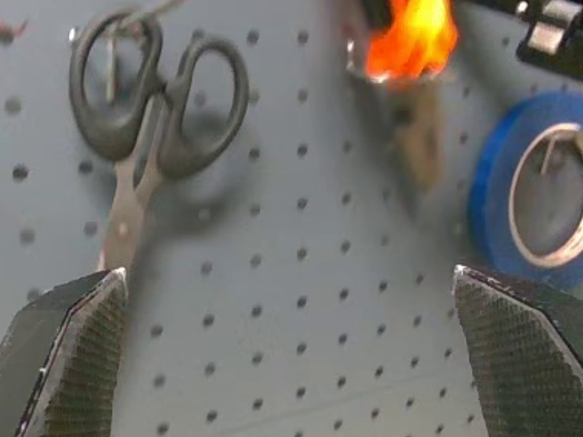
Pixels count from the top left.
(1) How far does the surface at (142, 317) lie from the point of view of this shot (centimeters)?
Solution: 26.7
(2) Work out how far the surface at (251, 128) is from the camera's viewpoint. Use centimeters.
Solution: 27.2
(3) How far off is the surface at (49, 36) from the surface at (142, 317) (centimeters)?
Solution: 12.4
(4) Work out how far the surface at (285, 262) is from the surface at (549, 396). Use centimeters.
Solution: 22.2
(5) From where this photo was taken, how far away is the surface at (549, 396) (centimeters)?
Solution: 7.9
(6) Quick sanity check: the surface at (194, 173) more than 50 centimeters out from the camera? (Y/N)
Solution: N
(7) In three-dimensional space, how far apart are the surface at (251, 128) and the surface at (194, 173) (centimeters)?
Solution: 4.3
